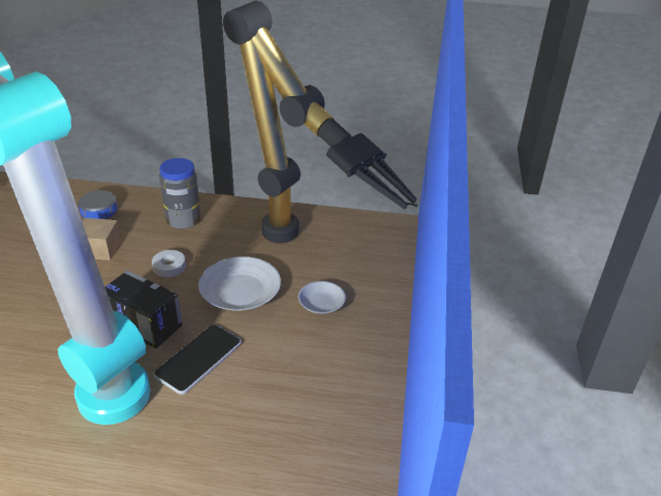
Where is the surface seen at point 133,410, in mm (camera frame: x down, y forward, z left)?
(272, 1141, 329)

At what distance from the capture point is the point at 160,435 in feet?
3.685

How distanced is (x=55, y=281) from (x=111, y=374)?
0.181 m

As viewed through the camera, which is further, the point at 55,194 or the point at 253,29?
the point at 253,29

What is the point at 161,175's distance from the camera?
4.898 ft

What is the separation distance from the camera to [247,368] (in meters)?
1.243

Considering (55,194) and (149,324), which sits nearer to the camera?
(55,194)

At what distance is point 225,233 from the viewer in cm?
156.1

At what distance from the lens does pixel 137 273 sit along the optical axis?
1.441 metres

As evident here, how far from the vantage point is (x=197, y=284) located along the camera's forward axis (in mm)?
1419

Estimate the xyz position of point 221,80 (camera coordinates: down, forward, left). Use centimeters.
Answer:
(-70.0, 284.5, 45.4)

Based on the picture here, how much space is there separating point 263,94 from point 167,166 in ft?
0.977

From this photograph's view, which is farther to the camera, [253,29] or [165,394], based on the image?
[253,29]

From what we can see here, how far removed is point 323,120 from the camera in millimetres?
1346

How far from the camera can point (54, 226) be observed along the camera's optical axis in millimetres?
946

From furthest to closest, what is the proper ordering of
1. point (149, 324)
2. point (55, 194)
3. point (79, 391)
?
point (149, 324)
point (79, 391)
point (55, 194)

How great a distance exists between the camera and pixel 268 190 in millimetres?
1463

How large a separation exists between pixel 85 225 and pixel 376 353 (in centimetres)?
69.0

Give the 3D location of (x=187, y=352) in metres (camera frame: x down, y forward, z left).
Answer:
(0.193, 1.257, 0.264)

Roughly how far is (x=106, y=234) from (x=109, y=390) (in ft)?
1.438

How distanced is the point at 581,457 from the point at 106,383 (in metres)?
1.613

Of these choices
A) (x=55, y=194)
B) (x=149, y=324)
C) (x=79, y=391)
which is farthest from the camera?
(x=149, y=324)

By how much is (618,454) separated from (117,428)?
1.667 metres
